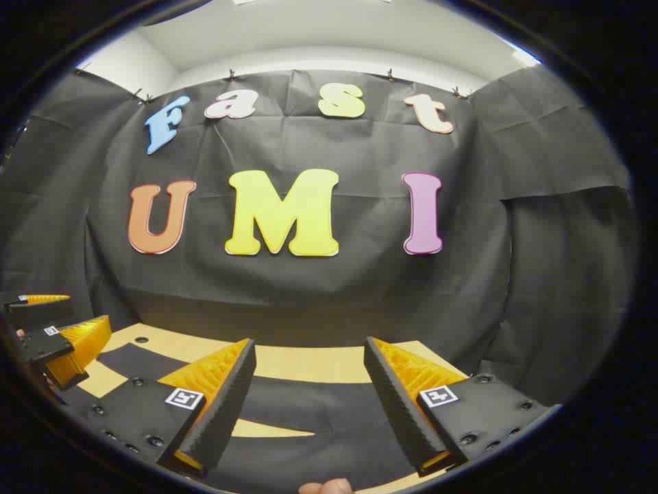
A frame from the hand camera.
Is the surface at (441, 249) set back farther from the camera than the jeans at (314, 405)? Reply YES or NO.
YES

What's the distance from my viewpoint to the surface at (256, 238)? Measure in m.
Roughly 0.655 m from the viewpoint.

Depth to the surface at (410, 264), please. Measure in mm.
Its depth is about 721 mm.

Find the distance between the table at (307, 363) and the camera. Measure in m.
That's 0.575 m.

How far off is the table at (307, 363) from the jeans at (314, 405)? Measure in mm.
It's about 222 mm.

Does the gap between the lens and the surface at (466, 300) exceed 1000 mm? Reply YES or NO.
NO

